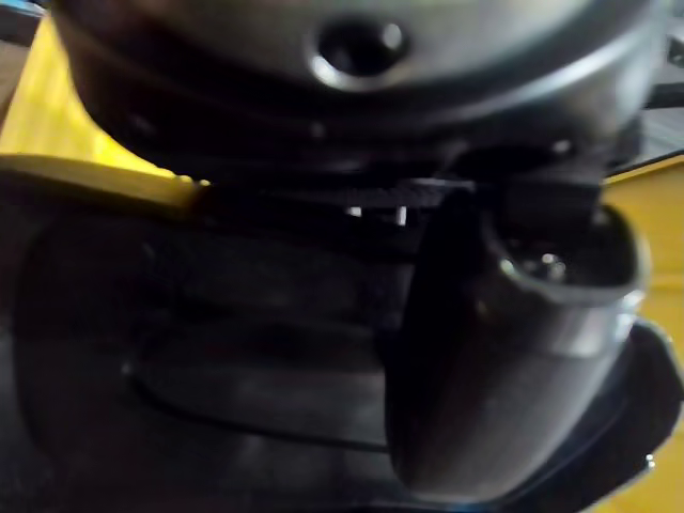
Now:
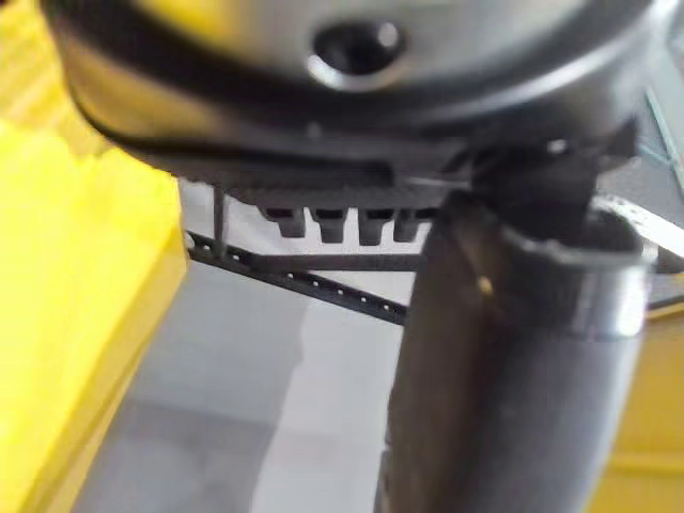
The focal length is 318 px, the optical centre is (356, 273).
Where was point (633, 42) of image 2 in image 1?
on the gripper
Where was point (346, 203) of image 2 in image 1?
on the gripper
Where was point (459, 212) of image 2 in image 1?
on the gripper
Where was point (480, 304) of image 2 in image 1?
on the gripper
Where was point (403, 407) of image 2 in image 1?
on the gripper
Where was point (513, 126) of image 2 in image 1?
on the gripper
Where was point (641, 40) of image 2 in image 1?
on the gripper
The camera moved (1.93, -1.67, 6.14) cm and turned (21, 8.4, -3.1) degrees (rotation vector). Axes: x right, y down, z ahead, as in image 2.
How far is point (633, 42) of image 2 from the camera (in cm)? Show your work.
Same point in image 1: it moves with the camera, so can't triangulate
Depth ≈ 3.9 cm
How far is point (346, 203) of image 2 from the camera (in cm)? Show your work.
Same point in image 1: it moves with the camera, so can't triangulate
Depth ≈ 7.1 cm
